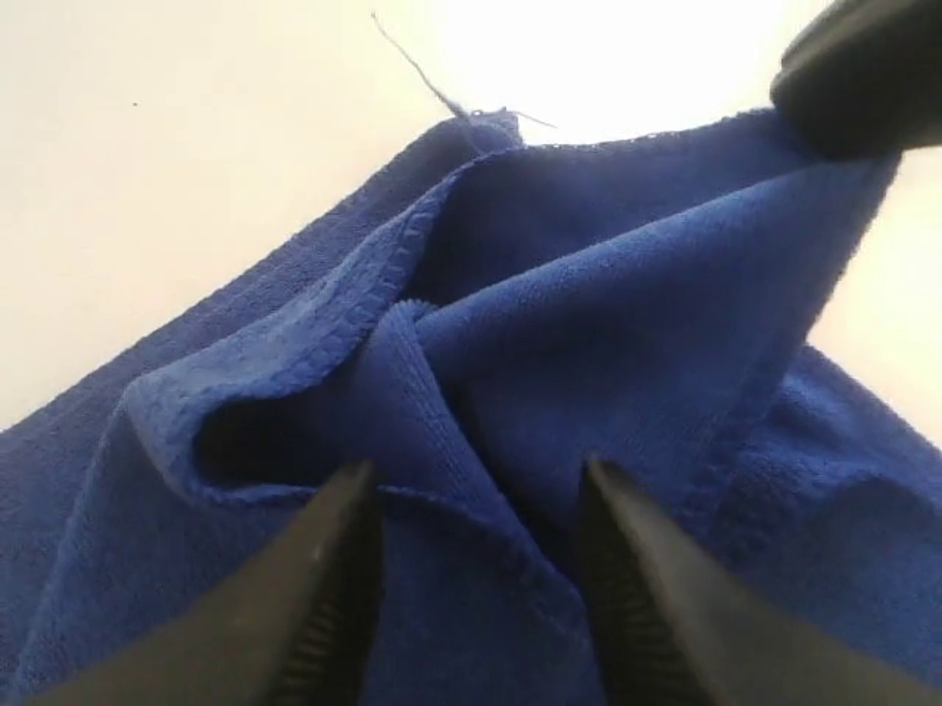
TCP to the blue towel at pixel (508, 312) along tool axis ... 0.040 m
